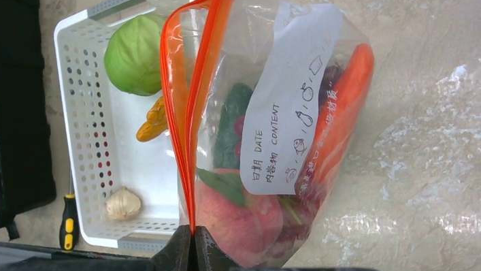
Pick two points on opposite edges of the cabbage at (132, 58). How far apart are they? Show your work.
Real size ≈ 8.4 cm
Opposite edges: (131, 93), (135, 17)
Size in the image = sqrt((135 - 131)^2 + (93 - 17)^2) = 76 px
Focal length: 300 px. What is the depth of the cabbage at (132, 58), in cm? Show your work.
Distance from the camera = focal length * real size / size in the image = 300 * 8.4 / 76 = 33.2 cm
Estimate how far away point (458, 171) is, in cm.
27.6
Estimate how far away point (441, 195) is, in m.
0.28
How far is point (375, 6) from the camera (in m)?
0.29
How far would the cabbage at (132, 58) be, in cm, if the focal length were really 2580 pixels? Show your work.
Distance from the camera = focal length * real size / size in the image = 2580 * 8.4 / 76 = 285.2 cm
